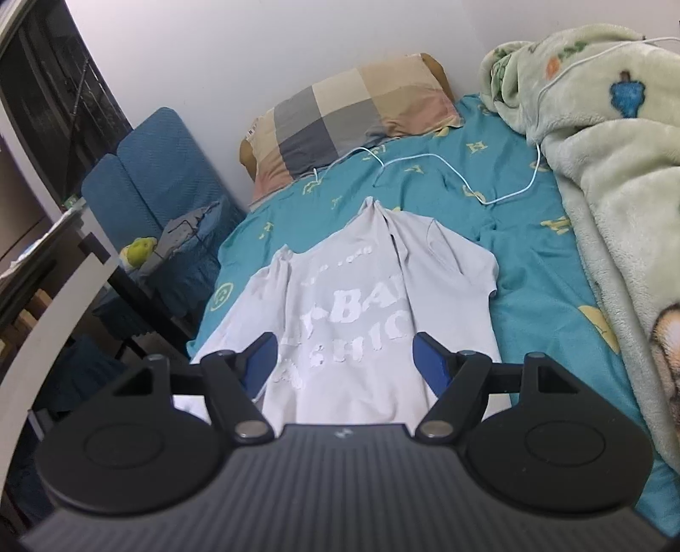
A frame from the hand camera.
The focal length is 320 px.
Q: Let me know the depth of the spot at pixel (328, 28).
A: Estimated at 980mm.
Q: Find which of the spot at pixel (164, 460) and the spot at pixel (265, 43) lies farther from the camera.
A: The spot at pixel (265, 43) is deeper.
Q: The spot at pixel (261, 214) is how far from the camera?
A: Depth: 867mm.
